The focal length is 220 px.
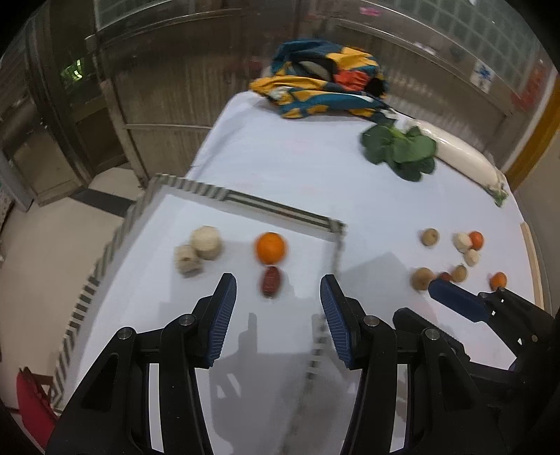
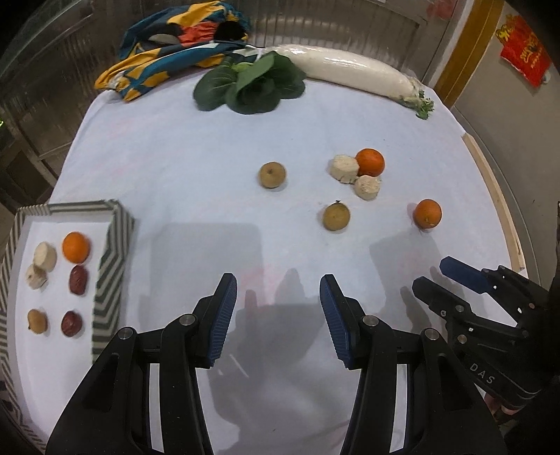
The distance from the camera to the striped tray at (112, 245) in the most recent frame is 0.137 meters.
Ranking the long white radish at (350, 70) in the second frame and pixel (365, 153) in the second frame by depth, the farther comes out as the long white radish at (350, 70) in the second frame.
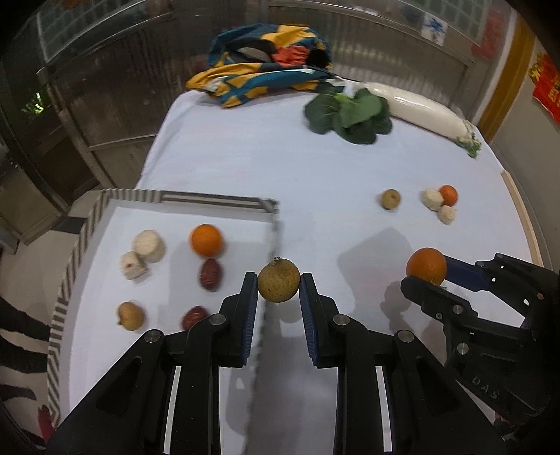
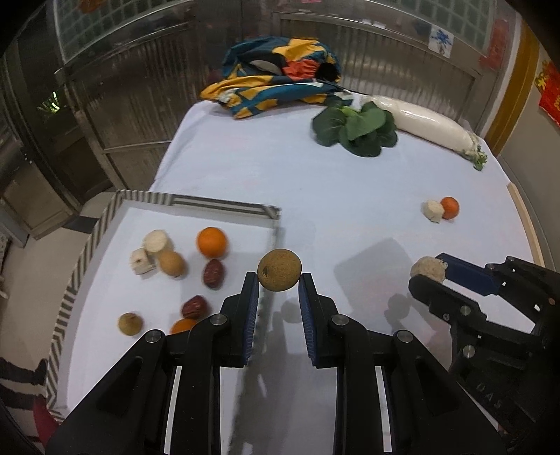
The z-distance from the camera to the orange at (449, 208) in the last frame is 0.230 meters.
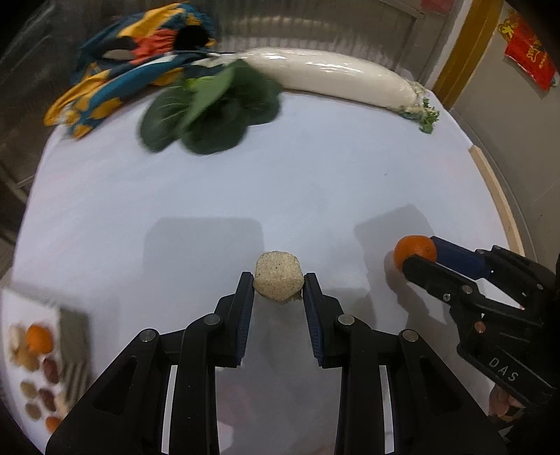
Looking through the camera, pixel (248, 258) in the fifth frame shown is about 0.157 meters away.
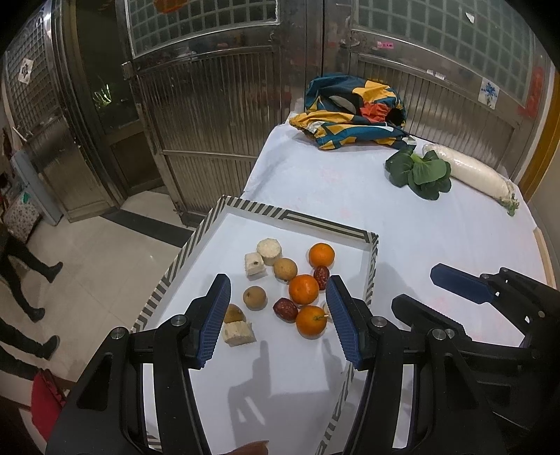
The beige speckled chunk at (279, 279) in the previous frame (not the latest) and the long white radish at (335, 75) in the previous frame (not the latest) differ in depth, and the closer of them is the beige speckled chunk.
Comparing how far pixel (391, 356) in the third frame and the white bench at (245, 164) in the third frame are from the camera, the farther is the white bench at (245, 164) in the third frame.
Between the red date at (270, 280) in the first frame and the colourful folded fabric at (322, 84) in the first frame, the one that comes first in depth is the red date.
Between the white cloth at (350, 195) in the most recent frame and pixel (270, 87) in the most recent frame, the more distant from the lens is pixel (270, 87) in the most recent frame.
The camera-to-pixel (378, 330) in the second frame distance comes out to 0.071 meters.
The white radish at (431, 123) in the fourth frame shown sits 0.321 meters from the camera.
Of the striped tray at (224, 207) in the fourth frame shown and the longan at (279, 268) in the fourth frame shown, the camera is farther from the striped tray.
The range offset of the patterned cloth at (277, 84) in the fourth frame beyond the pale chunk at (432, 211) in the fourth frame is 0.125 meters.
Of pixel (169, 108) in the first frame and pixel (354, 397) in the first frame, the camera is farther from pixel (169, 108) in the first frame.
